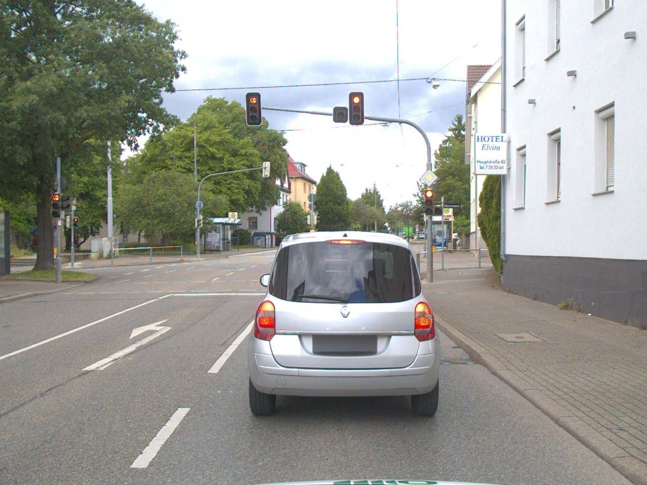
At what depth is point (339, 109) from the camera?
2175cm

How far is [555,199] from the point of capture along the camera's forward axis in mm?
13777

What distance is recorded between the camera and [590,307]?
11.8 meters

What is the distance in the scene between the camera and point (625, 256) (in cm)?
1033

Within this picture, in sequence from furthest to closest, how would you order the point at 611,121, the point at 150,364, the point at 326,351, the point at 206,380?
the point at 611,121 → the point at 150,364 → the point at 206,380 → the point at 326,351

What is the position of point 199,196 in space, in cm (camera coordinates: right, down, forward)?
(-886, -315, 4715)

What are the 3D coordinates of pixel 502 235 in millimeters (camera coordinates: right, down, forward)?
(4763, -172, 17240)

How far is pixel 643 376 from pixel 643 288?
141 inches

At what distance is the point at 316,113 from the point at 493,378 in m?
16.1

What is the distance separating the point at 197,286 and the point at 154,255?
3027 centimetres

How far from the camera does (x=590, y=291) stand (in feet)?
38.5

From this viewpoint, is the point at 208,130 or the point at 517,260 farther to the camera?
the point at 208,130

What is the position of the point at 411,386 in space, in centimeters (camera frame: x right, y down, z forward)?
(70, 109, 517)

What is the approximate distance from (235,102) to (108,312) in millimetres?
61452

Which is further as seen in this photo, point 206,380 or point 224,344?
point 224,344

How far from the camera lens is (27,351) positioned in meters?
9.34

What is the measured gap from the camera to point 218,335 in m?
10.3

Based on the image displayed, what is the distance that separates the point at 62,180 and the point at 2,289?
4.41 m

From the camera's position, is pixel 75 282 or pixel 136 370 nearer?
pixel 136 370

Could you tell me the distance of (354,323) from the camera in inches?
206

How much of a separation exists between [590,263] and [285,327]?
8.11 metres

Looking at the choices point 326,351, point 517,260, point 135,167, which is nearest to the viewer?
point 326,351

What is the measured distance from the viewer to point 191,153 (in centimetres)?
6328
